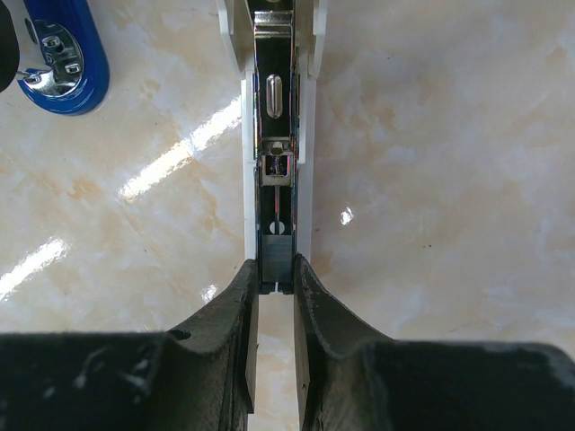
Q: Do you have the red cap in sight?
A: no
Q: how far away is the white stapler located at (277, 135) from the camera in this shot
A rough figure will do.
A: I'd estimate 0.13 meters.
